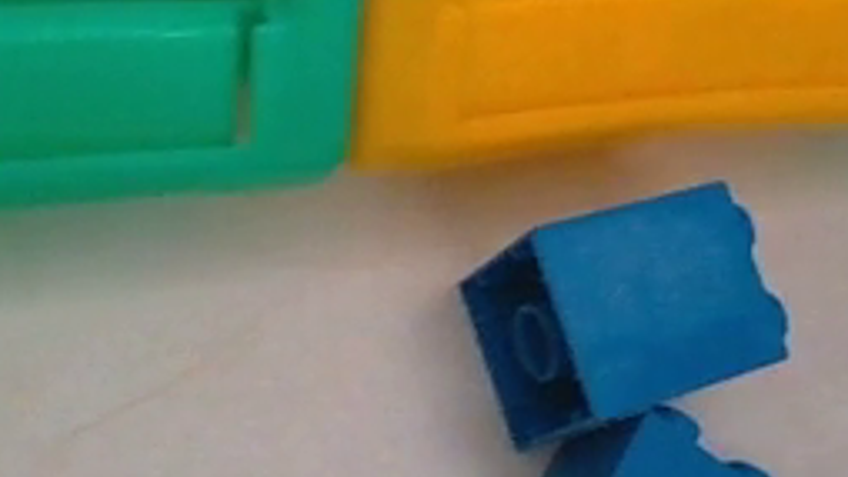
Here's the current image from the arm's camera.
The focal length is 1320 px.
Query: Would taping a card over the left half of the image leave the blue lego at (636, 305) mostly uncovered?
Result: Yes.
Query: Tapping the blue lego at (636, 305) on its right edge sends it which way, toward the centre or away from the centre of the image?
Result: Toward the centre.
